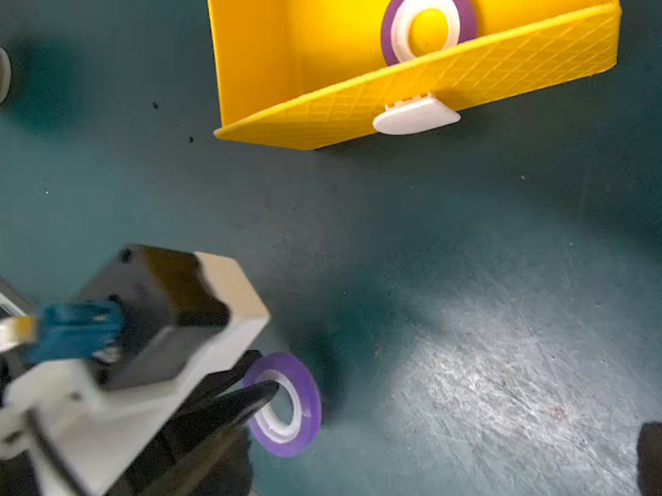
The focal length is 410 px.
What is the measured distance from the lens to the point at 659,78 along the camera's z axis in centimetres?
15.4

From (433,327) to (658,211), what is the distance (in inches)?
4.89

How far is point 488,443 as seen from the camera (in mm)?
207

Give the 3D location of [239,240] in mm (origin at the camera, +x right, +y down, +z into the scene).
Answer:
(-58, -5, 306)

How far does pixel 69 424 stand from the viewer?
0.16 m

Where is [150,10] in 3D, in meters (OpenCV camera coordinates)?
(-0.136, -0.175, 0.355)

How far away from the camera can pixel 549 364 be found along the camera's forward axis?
7.38 inches

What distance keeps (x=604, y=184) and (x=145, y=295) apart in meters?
0.19

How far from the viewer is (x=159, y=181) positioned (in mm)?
353

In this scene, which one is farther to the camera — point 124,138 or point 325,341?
point 124,138

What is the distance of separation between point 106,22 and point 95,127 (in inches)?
3.23

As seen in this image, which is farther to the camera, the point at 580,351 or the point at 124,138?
the point at 124,138

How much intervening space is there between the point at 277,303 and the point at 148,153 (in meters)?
0.17

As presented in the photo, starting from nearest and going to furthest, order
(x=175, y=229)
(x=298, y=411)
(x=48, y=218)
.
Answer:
(x=298, y=411) < (x=175, y=229) < (x=48, y=218)

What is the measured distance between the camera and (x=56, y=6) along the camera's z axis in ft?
1.40

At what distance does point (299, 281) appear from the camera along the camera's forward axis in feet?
0.91

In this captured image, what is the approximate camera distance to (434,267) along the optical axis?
0.727 ft

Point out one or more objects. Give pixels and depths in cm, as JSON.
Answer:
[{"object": "white tab handle", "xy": [416, 117], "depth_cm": 18.7}, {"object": "green mat", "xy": [661, 242], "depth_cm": 15.7}, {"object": "bottom drawer", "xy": [468, 71], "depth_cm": 15.8}]
